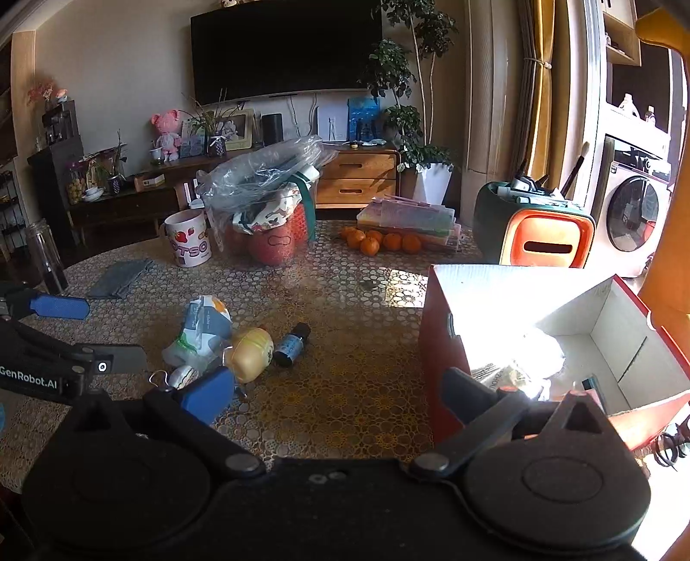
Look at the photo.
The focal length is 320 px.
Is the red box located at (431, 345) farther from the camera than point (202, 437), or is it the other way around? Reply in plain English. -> Of the red box located at (431, 345) and point (202, 437), the one sitting further away is the red box located at (431, 345).
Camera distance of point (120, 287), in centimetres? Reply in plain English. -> The distance between the lens and point (120, 287) is 51.2 cm.
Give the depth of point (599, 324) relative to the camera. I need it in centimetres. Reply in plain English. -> From where the picture was taken, point (599, 324) is about 34.5 cm away.
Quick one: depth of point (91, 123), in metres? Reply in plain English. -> From where the picture was taken, point (91, 123) is about 1.756 m away.
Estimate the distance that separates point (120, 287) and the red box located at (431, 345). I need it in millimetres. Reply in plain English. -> In the real scene, point (120, 287) and the red box located at (431, 345) are separated by 548 mm, point to point.
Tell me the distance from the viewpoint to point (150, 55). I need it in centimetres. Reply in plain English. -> Point (150, 55) appears at a camera distance of 149.6 cm.
